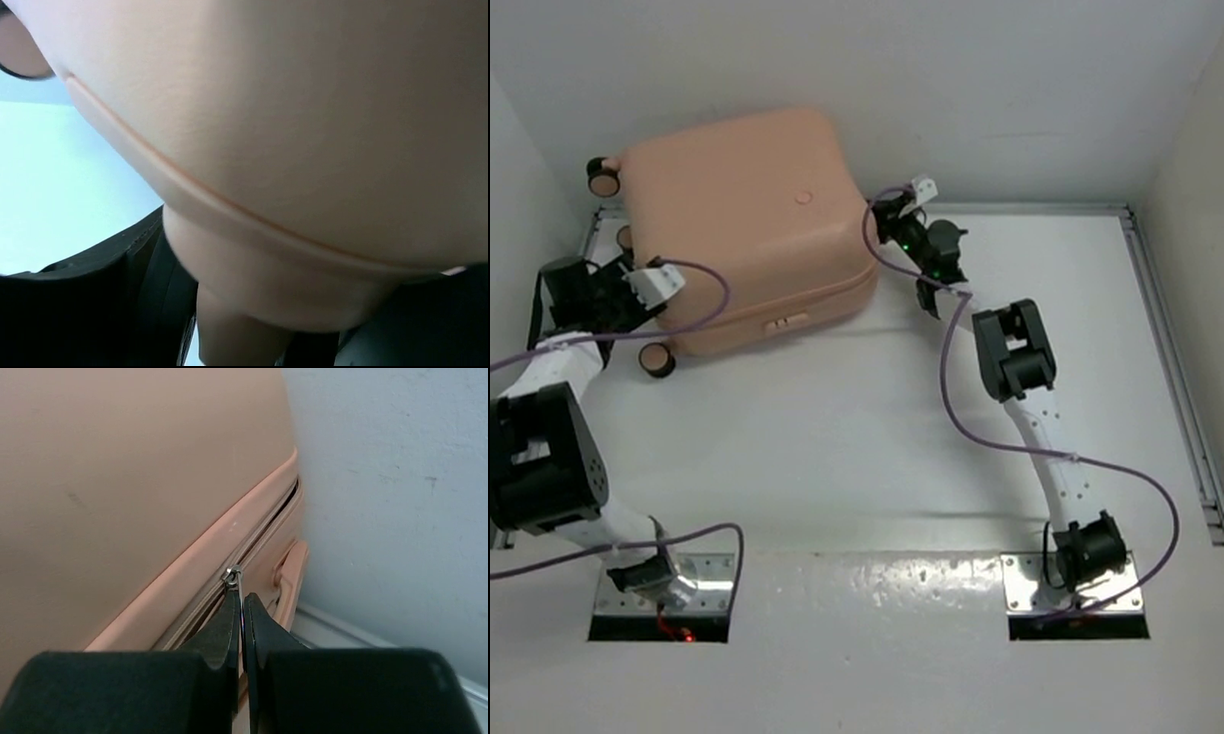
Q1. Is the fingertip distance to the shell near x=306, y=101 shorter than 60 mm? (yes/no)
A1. no

